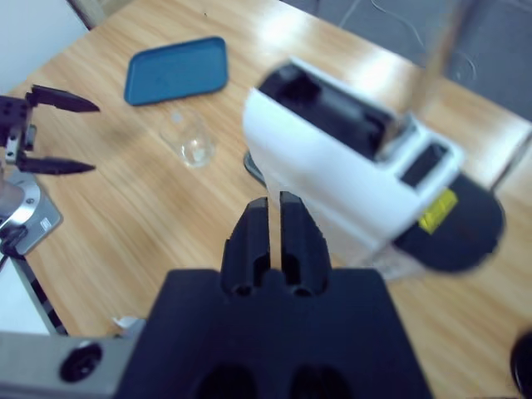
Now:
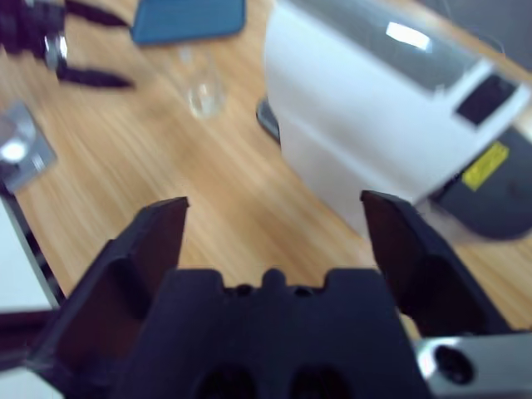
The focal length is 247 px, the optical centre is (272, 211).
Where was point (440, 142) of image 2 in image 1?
[390, 201]
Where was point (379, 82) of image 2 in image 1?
[336, 155]
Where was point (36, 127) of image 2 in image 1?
[41, 190]
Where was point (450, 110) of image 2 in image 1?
[393, 177]
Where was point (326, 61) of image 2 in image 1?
[293, 137]
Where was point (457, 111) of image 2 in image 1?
[401, 178]
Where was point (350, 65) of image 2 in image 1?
[312, 141]
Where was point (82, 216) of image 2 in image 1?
[89, 271]
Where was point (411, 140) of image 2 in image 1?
[367, 199]
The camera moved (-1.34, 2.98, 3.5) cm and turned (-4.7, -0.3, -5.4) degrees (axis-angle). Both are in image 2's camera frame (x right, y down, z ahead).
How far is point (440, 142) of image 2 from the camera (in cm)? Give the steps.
Match in image 1: (390, 201)
Lens distortion: small
With the camera's turn undone = (390, 201) rotated by (4.7, 0.3, 5.4) degrees = (394, 192)
Disparity in y = 192 - 142 = 50 px
Pixels from centre = 192 - 211 = -19 px
Depth = (focal length * move down - pixels from centre * move ahead) / disparity = (247 * 2.98 - (-19) * 3.5) / 50 = (736.06 - (-66.5)) / 50 = 802.56 / 50 = 16.1 cm
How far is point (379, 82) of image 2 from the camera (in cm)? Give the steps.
Match in image 1: (336, 155)
Lens distortion: small
With the camera's turn undone = (336, 155) rotated by (4.7, 0.3, 5.4) degrees = (345, 140)
Disparity in y = 140 - 82 = 58 px
Pixels from centre = 140 - 211 = -71 px
Depth = (focal length * move down - pixels from centre * move ahead) / disparity = (247 * 2.98 - (-71) * 3.5) / 58 = (736.06 - (-248.5)) / 58 = 984.56 / 58 = 17.0 cm
